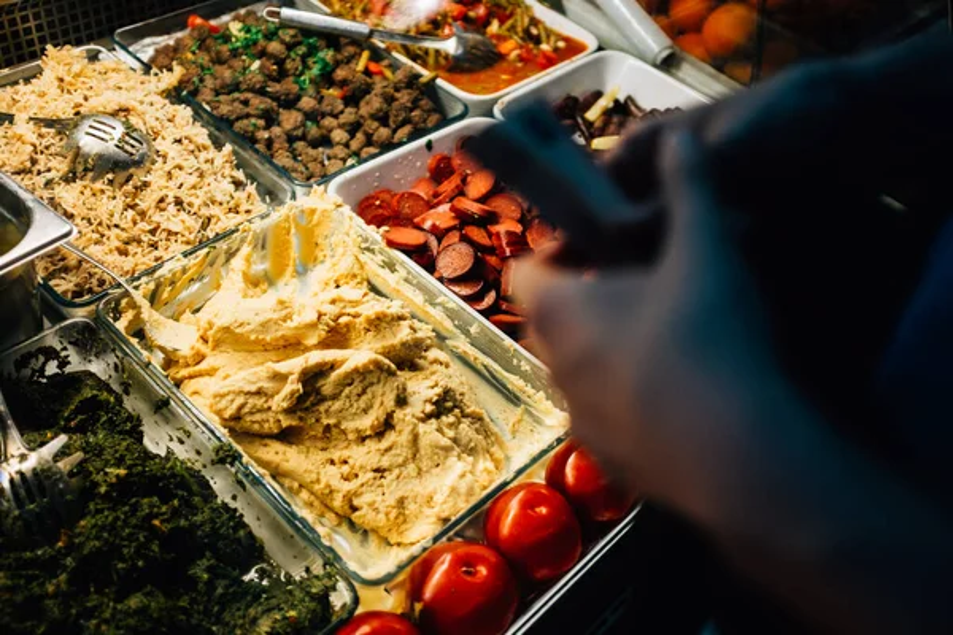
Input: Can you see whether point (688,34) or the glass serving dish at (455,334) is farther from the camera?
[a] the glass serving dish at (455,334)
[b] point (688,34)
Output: b
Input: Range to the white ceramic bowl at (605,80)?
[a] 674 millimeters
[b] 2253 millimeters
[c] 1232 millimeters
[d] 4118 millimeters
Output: c
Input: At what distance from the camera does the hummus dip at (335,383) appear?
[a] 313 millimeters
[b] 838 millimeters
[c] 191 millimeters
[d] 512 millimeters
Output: b
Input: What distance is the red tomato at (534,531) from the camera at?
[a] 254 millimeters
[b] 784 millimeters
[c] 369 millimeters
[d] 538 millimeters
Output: b
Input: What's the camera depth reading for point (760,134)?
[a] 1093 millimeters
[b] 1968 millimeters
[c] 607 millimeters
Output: c
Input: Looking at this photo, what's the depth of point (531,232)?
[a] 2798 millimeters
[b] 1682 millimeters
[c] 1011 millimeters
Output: c
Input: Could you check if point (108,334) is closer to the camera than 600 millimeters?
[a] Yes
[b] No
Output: b
